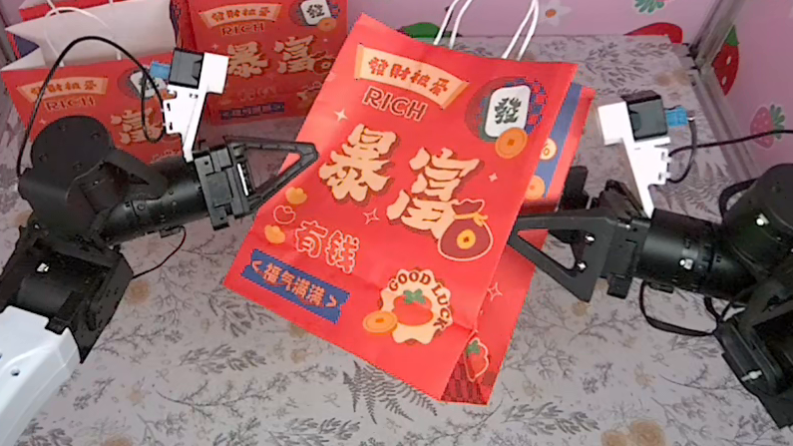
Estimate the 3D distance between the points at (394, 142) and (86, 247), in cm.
26.0
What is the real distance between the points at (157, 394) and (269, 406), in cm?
13.6
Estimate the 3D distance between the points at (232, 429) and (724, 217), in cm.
58.6
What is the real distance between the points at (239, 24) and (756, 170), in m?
0.84
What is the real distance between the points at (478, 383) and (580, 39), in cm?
84.2
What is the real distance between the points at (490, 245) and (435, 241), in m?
0.04
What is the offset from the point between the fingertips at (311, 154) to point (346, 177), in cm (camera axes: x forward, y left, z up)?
-1.6, -3.0, -1.9
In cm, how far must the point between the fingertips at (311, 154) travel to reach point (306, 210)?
5.0
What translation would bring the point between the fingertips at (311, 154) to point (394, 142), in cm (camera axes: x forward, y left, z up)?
-1.8, -7.0, 1.1
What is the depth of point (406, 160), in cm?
60.0
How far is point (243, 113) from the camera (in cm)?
112.7
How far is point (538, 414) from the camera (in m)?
0.86
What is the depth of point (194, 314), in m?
0.94
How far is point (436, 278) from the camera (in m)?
0.53
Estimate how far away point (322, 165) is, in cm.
62.9
